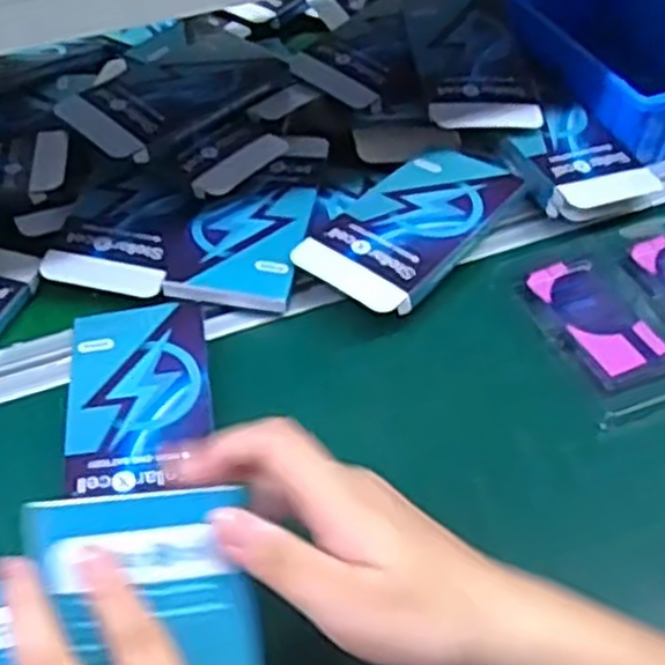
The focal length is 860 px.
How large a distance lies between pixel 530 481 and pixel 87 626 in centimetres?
24.5

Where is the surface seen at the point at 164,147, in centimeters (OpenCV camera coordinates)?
(-11.0, -12.0, 56.0)

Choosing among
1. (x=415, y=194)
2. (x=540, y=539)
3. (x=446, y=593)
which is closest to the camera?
(x=446, y=593)

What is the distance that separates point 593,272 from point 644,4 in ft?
0.922

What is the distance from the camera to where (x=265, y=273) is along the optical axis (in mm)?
518

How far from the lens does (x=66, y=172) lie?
57.7cm

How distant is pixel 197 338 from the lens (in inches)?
19.09

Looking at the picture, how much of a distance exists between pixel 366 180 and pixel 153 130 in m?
0.147

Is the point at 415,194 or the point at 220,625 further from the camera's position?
the point at 415,194

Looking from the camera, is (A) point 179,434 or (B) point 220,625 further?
(A) point 179,434

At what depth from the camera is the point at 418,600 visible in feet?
0.974

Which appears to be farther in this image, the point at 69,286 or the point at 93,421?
the point at 69,286

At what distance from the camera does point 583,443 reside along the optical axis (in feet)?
1.508

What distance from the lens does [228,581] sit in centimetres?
31.6

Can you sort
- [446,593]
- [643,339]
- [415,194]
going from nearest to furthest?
[446,593] → [643,339] → [415,194]

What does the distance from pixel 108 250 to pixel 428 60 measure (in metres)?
0.267

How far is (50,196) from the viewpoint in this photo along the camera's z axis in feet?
1.846

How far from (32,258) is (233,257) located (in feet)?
0.409

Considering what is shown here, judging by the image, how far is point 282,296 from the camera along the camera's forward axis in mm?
510

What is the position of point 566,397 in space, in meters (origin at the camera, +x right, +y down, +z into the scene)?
(0.128, 0.036, 0.478)

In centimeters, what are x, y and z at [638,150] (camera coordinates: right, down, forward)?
(21.1, -12.5, 61.2)

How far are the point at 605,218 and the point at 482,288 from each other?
10.7 centimetres

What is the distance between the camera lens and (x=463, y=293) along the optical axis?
0.528 meters
